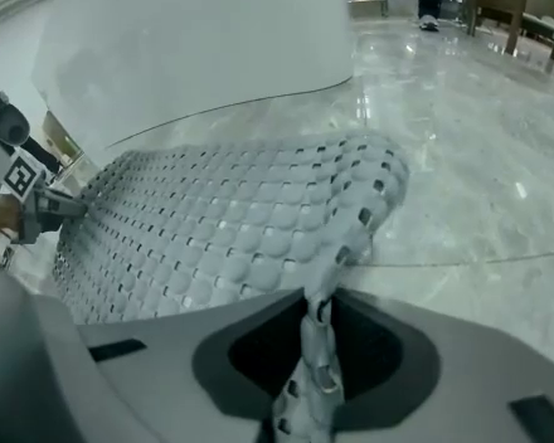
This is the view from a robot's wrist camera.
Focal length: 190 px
Prompt: Can you tell if the spot at 302,74 is closer to the camera than the spot at 229,111? Return a boolean.
Response: True

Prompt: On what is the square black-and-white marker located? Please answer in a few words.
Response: On the gripper at the left

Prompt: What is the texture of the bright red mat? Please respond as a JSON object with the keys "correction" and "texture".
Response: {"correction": "The mat is grey, not bright red.", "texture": "bumpy, with many small holes"}

Prompt: The spot at 445,251 vs the spot at 427,110: is the first one farther from the camera? Return a boolean.
Response: False

Prompt: what is distance of the spot at 456,168 to the camera
Response: The depth is 14.0 cm.

Prompt: Is the mat near 232,218 less than 40 cm from the camera? Return a boolean.
Response: True

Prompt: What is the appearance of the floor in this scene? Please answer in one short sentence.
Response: The floor is pale, glossy and stone-like, with thin joint lines.

